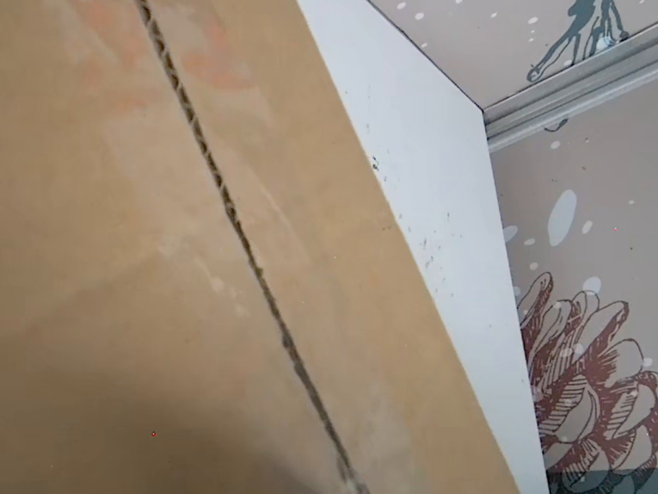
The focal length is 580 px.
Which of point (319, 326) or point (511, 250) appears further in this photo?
point (511, 250)

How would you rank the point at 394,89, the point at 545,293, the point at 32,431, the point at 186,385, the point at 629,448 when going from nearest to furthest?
the point at 32,431, the point at 186,385, the point at 394,89, the point at 629,448, the point at 545,293

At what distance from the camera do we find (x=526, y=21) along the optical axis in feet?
2.53

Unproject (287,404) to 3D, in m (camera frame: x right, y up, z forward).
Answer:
(-0.008, -0.028, 0.110)

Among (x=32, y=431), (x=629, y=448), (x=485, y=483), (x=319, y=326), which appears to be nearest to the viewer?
(x=32, y=431)

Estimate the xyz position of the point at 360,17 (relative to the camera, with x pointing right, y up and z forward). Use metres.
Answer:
(0.022, 0.211, 0.628)

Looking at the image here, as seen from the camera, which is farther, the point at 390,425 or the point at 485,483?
the point at 485,483

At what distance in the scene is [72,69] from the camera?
0.299 ft

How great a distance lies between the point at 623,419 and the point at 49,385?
73.7 cm

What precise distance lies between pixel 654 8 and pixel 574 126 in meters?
0.13

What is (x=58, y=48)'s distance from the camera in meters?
0.09

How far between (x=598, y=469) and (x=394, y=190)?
376 millimetres

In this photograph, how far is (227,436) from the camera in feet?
0.31

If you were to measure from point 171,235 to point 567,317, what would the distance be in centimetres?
74.2

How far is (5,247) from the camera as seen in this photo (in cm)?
7.2

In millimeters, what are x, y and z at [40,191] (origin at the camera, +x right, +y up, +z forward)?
(-42, 8, 79)

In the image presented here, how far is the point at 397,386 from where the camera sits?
0.15m

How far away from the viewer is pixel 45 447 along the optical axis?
2.67 inches

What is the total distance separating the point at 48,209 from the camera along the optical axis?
0.08 meters

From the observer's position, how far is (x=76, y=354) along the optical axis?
0.08 m

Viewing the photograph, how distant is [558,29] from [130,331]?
2.601 feet

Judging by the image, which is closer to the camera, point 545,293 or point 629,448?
point 629,448
